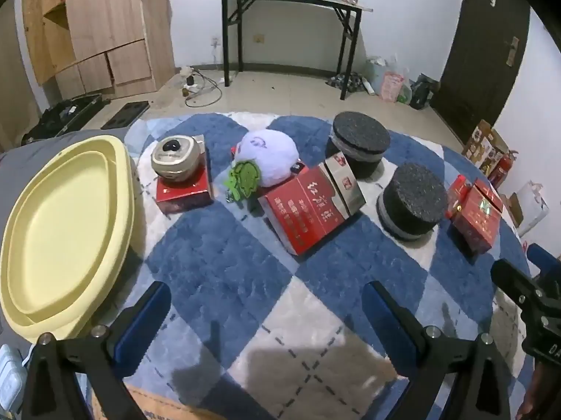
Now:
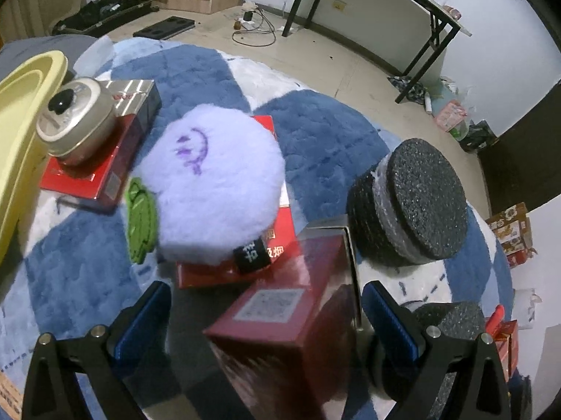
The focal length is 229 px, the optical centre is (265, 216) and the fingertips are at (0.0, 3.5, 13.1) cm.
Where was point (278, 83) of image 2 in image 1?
[264, 118]
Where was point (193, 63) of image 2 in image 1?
[211, 123]
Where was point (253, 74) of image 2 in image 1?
[248, 118]
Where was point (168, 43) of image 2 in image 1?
[180, 116]
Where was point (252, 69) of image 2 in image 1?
[245, 116]
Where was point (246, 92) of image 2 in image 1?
[250, 128]
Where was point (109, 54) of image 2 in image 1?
[146, 131]
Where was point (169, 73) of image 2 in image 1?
[200, 132]
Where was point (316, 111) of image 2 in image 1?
[291, 125]
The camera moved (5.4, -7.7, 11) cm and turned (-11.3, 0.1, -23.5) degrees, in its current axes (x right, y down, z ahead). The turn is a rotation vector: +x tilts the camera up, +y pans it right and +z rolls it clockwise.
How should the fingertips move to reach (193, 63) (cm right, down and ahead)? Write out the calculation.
Match in image 1: (211, 123)
Lens distortion: too large to triangulate
Estimated depth ≈ 15.6 cm
Right of the camera ≈ -6.2 cm
Down from the camera ≈ -13.2 cm
From the fingertips = (right, down, depth) - fingertips = (-6.2, -13.2, 15.6) - (0.0, 3.5, 13.1) = (-6.2, -16.7, 2.5) cm
Between the fingers? no
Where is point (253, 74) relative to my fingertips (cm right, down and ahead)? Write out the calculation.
Match in image 1: (248, 118)
Lens distortion: too large to triangulate
Estimated depth ≈ 15.9 cm
Right of the camera ≈ -1.0 cm
Down from the camera ≈ -11.6 cm
From the fingertips = (right, down, depth) - fingertips = (-1.0, -11.6, 15.9) - (0.0, 3.5, 13.1) = (-1.0, -15.1, 2.8) cm
Between the fingers? no
